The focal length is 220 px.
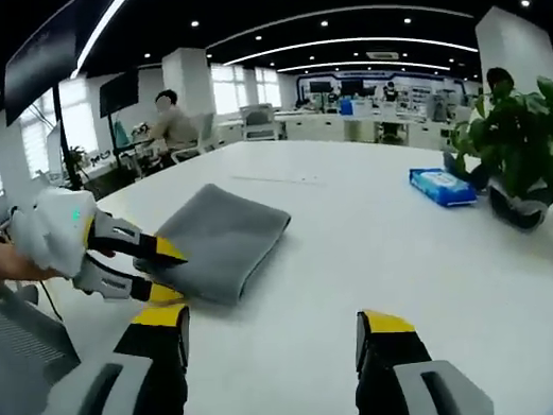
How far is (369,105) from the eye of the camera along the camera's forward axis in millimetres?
2769

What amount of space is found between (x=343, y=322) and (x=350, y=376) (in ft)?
0.20

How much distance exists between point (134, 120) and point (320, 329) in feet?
15.04

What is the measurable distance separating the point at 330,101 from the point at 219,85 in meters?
2.79

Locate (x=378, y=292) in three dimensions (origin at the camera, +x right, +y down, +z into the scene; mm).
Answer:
(117, 97, 225)

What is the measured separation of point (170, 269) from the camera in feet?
0.81

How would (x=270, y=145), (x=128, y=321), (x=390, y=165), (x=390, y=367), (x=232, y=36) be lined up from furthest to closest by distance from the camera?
(x=232, y=36) > (x=270, y=145) > (x=390, y=165) > (x=128, y=321) > (x=390, y=367)

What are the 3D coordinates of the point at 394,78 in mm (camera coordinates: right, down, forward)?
(3345, -3620, 4894)

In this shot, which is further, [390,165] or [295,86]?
[295,86]

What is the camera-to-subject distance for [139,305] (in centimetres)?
22.9

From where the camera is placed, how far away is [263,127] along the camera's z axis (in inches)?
110.92

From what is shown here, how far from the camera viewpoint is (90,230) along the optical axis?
170mm

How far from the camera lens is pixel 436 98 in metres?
2.39

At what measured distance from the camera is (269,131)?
9.276ft

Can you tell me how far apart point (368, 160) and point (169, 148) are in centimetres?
192.0

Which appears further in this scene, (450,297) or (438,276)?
(438,276)

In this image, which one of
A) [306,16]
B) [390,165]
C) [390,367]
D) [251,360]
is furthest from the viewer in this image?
[306,16]

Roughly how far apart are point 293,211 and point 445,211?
31.6 centimetres

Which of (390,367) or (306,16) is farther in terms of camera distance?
(306,16)

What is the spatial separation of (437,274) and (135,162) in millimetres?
2325

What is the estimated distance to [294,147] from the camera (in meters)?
1.03

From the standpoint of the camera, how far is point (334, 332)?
0.19m

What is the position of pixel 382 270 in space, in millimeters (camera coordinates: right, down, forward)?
(136, 80, 256)
